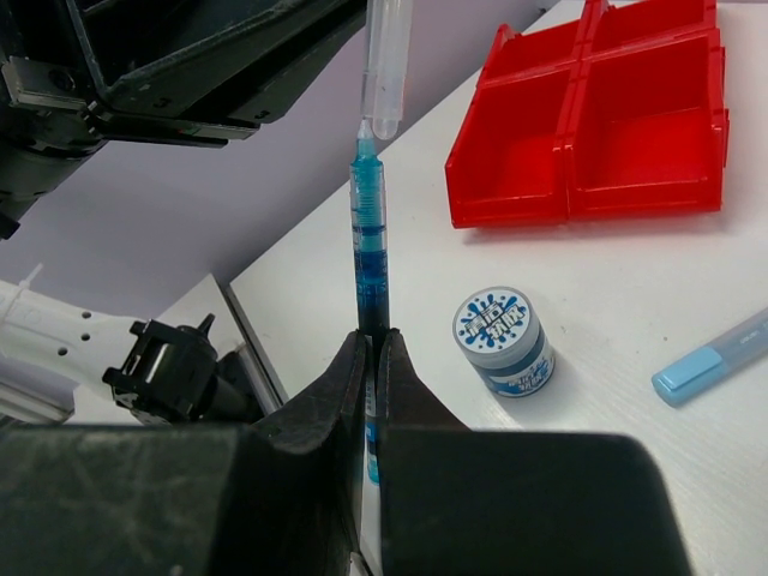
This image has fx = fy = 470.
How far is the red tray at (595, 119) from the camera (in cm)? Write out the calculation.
Actual span: about 24.1 cm
Edges: (466, 117), (722, 103)
Span in the image = sqrt((722 - 466)^2 + (117 - 103)^2) = 256 px
Distance = focal length * actual span / span in the image = 470 * 24.1 / 256 = 44.2 cm
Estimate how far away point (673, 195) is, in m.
0.387
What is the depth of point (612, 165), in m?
0.482
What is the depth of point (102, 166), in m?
0.586
